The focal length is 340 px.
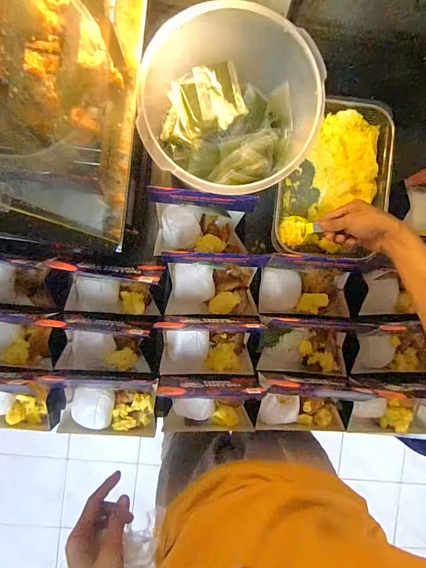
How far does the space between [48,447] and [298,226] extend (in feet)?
4.960

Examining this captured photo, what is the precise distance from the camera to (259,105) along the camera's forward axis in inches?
22.96

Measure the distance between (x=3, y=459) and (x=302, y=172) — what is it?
1.705m

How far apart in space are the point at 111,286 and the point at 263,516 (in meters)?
0.434

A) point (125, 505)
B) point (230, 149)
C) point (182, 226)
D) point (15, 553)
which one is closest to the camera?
point (125, 505)

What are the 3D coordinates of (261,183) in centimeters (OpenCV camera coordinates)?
(7.0, -14.6, 49.3)

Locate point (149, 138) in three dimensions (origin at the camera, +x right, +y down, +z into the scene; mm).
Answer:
(-86, -196, 457)

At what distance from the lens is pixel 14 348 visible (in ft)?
2.070

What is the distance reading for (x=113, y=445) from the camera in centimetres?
157.9

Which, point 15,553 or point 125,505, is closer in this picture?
point 125,505

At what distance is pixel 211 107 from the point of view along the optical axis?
0.544m

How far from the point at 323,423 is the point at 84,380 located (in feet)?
1.544

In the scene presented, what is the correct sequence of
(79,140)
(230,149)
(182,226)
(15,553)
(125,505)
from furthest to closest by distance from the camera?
(15,553)
(182,226)
(230,149)
(79,140)
(125,505)

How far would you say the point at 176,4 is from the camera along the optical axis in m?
0.634

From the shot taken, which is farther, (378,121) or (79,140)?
(378,121)

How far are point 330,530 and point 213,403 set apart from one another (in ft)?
1.085

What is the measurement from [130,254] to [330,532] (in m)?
0.532

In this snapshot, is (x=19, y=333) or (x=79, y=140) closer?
(x=79, y=140)

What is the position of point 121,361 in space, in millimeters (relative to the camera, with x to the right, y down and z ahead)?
(-174, 147, 646)

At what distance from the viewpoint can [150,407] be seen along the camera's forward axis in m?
0.657

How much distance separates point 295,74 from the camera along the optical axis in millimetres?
569

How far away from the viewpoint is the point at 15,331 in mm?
627

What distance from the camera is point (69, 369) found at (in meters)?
0.633
